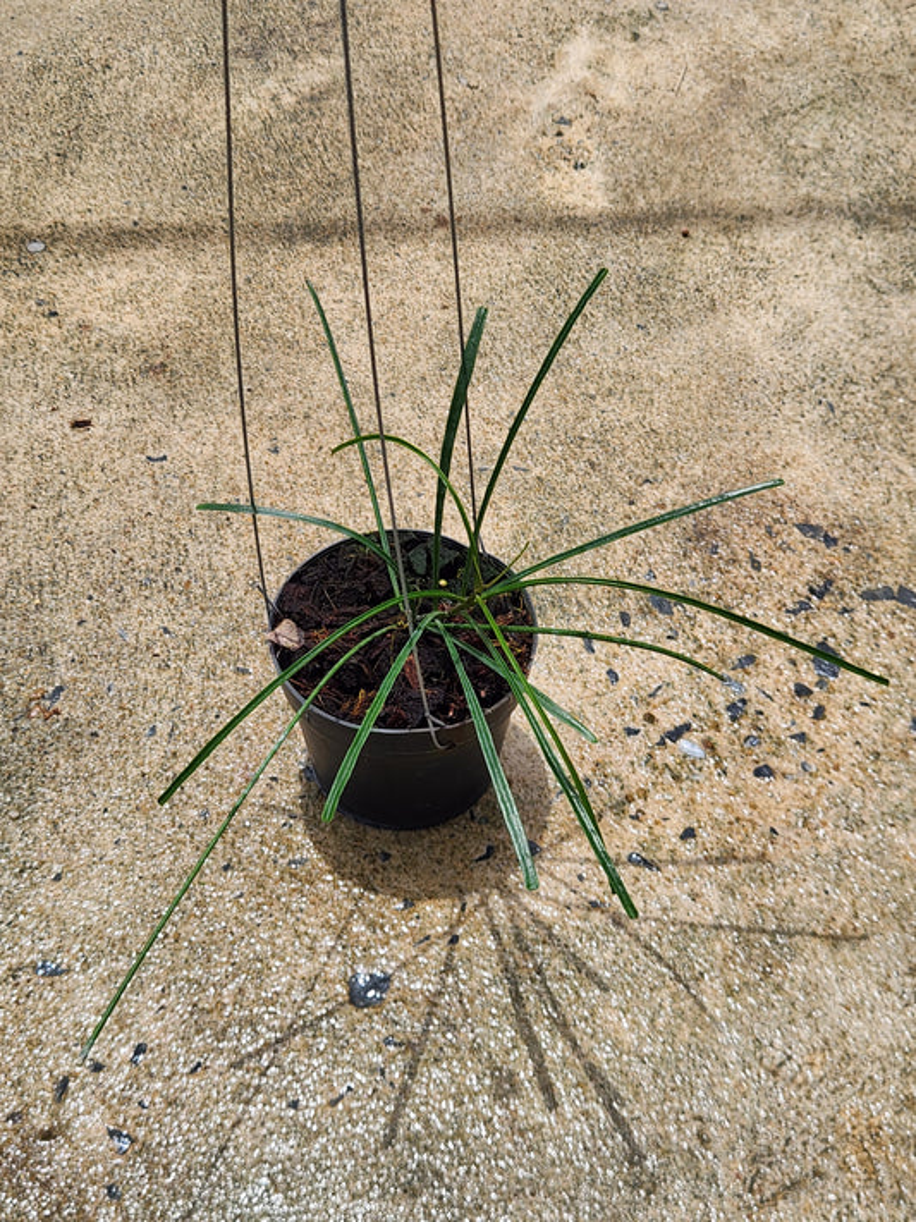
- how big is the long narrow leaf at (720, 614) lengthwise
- About 15.7 centimetres, I think.
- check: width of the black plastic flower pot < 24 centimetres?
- yes
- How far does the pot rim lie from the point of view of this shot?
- It's 54.3 centimetres away.
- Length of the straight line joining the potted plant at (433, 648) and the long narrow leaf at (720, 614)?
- Best guess: 15.4 centimetres.
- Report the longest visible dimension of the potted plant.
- Looks like 44.8 centimetres.
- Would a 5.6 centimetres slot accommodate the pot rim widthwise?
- no
